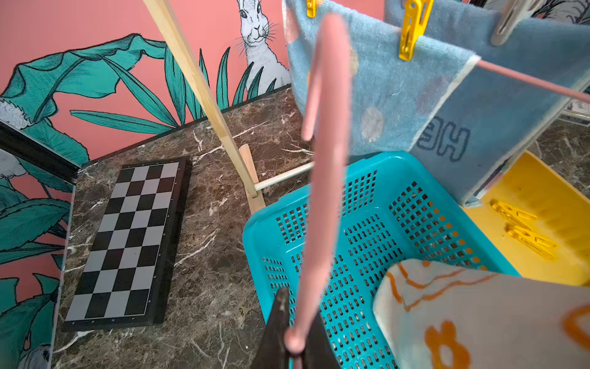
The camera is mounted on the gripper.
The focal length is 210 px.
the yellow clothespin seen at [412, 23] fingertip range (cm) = 21.8
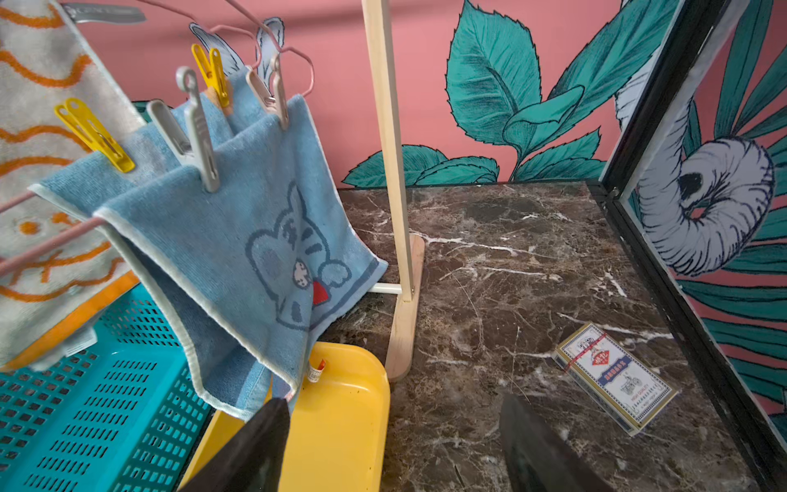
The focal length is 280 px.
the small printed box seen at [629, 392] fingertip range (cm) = 29.6
